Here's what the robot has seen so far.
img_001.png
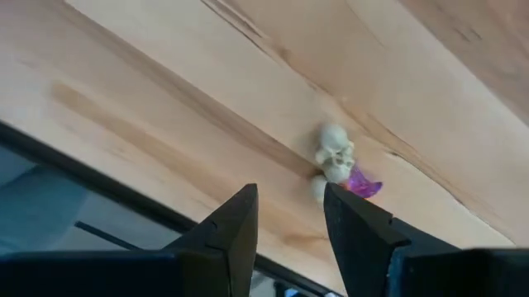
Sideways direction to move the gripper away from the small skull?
left
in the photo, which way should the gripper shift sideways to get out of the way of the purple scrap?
left
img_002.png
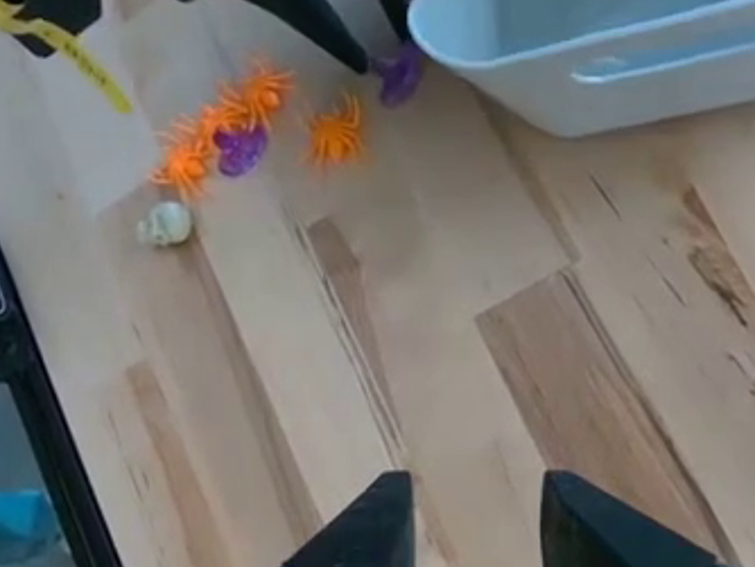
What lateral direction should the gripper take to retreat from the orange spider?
right
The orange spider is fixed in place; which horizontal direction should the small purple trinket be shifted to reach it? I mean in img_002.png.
left
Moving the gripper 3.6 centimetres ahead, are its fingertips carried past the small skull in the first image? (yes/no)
no
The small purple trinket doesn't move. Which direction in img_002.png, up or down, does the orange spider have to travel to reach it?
up
